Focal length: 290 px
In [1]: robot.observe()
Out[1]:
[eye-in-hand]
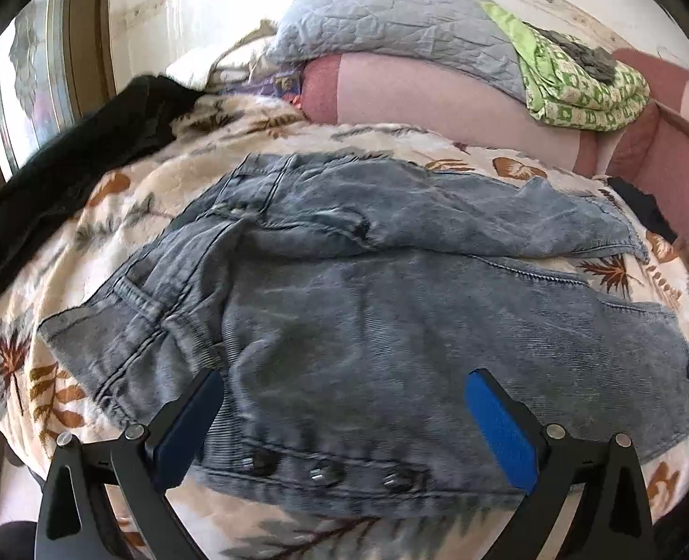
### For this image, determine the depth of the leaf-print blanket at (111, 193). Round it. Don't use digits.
Twenty-nine centimetres.

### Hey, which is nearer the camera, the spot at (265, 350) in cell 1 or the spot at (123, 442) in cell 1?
The spot at (123, 442) in cell 1.

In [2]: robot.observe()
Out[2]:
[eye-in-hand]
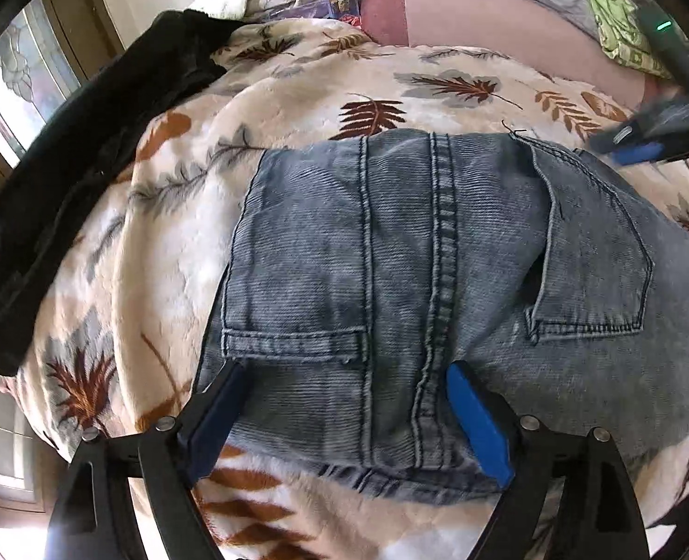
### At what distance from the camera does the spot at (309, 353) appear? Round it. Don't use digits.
Eleven centimetres.

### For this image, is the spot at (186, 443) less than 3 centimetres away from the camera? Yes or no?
No.

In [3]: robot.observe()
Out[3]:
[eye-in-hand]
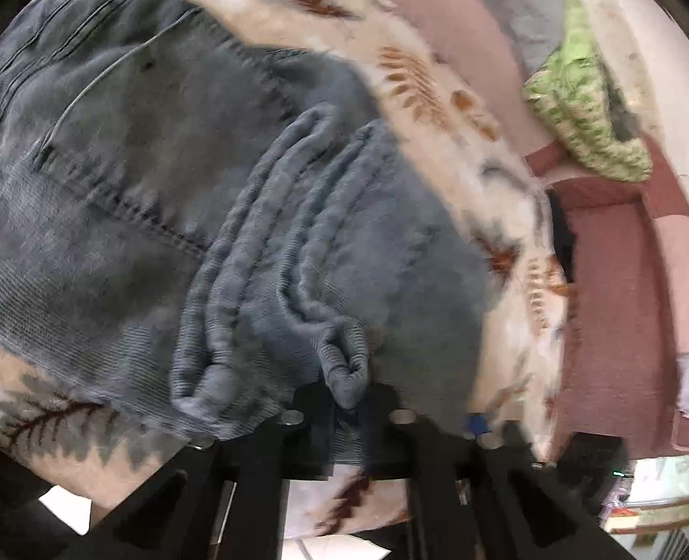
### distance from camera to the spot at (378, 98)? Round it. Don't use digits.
Twenty-three centimetres.

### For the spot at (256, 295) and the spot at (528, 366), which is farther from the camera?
The spot at (528, 366).

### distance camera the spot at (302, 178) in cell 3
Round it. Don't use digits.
Fourteen centimetres.

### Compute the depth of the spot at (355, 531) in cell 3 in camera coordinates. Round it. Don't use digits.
Fifteen centimetres.

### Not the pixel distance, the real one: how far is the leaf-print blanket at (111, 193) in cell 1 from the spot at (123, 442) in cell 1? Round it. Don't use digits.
Thirty-nine centimetres.

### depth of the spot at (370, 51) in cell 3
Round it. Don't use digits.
Twenty-five centimetres.

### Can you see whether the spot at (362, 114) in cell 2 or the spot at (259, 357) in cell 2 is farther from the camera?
The spot at (362, 114) in cell 2.

